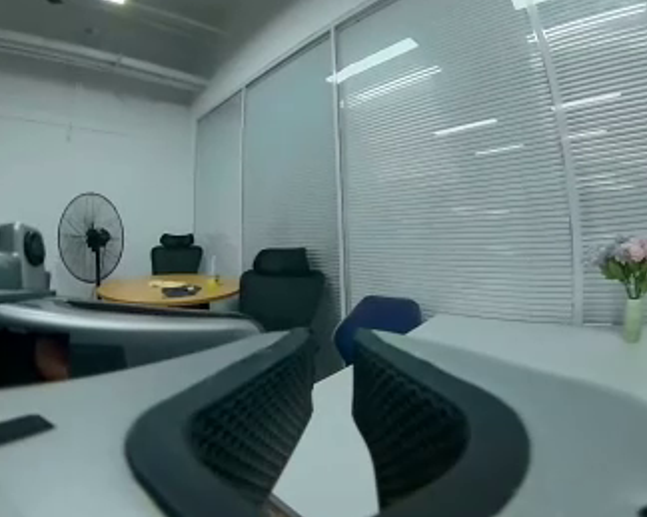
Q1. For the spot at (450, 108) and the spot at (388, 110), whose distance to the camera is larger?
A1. For the spot at (450, 108) versus the spot at (388, 110), the deeper object is the spot at (388, 110).

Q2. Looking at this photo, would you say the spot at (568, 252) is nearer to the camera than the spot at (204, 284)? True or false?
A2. True

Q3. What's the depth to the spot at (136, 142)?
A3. Relative to the camera, the spot at (136, 142) sits at a depth of 286 centimetres.

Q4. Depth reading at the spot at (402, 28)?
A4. Looking through the camera, the spot at (402, 28) is about 120 centimetres away.

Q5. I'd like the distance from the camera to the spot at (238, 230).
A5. The spot at (238, 230) sits 248 centimetres from the camera.

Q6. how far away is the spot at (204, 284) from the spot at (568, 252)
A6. As the crow flies, the spot at (568, 252) to the spot at (204, 284) is 205 centimetres.

